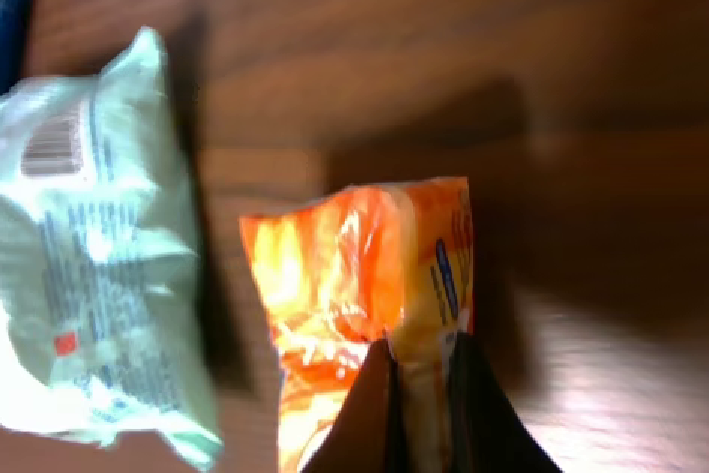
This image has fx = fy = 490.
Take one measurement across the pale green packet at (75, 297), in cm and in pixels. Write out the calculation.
Physical size ≈ 10.7 cm
Opposite edges: (45, 79), (95, 442)
Size in pixels = √((95 − 45)² + (442 − 79)²) = 366 px
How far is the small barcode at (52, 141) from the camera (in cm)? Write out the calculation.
Physical size ≈ 1.3 cm
Opposite edges: (29, 143), (78, 140)
Size in pixels = √((78 − 29)² + (143 − 140)²) = 49 px
Distance from the camera = focal length × physical size ÷ size in pixels = 490 × 1.3 ÷ 49 = 13.0 cm
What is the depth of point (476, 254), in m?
0.118
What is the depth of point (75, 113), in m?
0.128
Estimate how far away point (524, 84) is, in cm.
10.9
